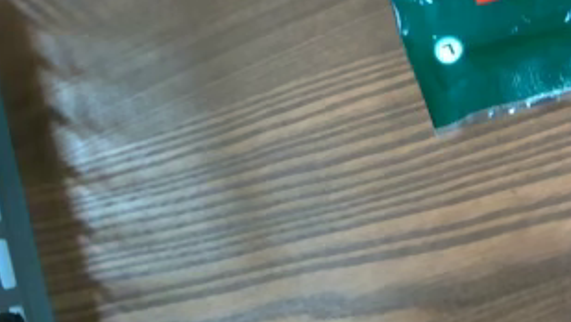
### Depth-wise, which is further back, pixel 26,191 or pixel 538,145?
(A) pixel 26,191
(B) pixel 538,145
A

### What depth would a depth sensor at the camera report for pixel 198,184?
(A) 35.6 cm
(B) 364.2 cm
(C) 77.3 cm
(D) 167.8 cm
A

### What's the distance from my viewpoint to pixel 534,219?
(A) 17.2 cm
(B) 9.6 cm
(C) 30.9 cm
C

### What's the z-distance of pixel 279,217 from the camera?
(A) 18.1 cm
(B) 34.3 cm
B

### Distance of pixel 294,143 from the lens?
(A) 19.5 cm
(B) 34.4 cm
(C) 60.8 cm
B

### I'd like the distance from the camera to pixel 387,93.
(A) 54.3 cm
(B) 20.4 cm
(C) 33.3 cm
C

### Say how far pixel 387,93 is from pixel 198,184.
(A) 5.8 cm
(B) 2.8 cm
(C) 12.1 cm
C

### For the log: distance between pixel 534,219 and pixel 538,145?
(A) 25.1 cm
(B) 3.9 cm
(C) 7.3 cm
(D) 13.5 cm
B

